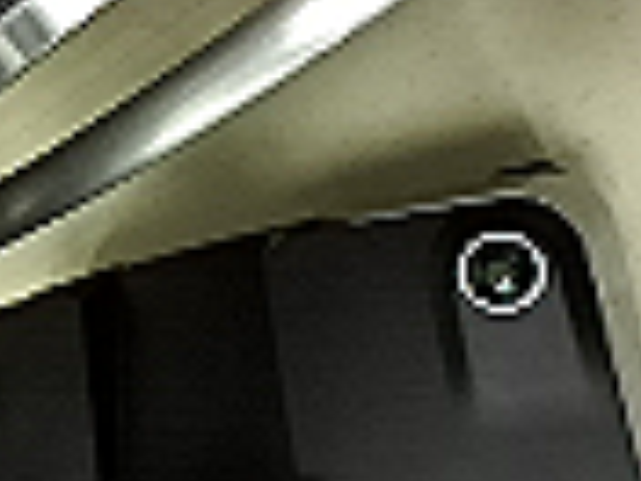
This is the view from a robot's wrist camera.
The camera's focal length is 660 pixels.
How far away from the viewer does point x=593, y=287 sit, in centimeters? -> Point x=593, y=287 sits about 44.6 cm away.
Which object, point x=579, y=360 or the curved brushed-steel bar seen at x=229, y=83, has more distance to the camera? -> Point x=579, y=360 is further.
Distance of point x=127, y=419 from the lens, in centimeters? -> I'd say 60.4 cm.
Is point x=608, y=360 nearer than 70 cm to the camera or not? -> Yes
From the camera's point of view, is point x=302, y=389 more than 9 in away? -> Yes
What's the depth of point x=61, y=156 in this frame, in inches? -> I'd estimate 10.3 in.
